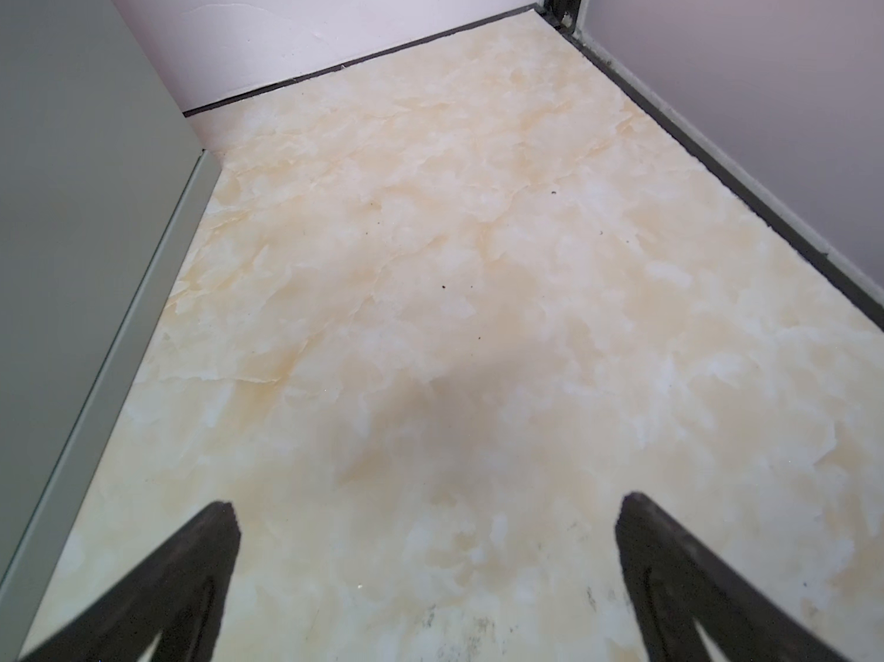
the black frame strip at 338,65 L/R: left
depth to the black frame strip at 338,65: 16 in
Aim at the black frame strip at 338,65 image vertical direction: up
